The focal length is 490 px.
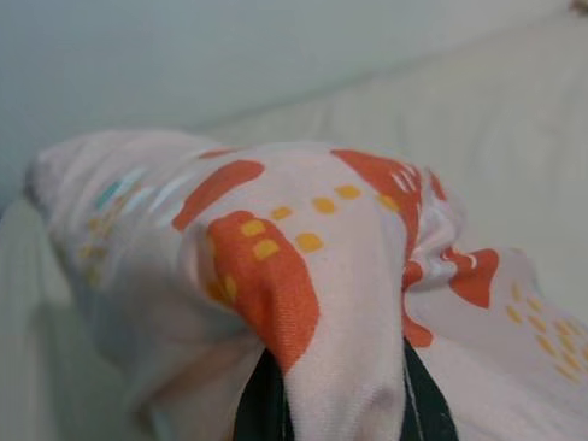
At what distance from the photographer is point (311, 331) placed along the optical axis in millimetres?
69

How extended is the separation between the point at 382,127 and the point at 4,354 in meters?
0.639

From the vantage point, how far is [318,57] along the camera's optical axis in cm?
91.3

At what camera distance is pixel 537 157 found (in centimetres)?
68.0

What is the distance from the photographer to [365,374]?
0.220ft

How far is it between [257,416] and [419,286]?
3.50 inches

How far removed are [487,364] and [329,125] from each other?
0.752 m

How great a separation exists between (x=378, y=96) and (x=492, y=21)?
309 mm

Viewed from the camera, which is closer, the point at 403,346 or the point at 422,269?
the point at 403,346

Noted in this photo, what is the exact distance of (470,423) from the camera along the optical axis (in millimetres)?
107

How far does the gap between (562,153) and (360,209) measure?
0.689 metres

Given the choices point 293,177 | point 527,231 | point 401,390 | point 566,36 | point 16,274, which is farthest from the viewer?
point 566,36

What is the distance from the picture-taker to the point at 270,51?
88.3 centimetres

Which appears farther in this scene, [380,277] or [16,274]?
[16,274]

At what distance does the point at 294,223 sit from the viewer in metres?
0.087

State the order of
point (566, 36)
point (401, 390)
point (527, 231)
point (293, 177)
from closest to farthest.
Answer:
point (401, 390) < point (293, 177) < point (527, 231) < point (566, 36)

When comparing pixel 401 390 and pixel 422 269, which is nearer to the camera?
pixel 401 390

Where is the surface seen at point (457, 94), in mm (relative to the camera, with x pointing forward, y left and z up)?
(850, -279, 216)

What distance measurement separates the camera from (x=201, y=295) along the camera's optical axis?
0.111 m

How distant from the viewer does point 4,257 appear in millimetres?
779

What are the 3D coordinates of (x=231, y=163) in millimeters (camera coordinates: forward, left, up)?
(153, 19, 18)

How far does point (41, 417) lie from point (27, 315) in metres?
0.174

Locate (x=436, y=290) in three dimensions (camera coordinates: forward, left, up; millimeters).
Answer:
(159, -46, -23)
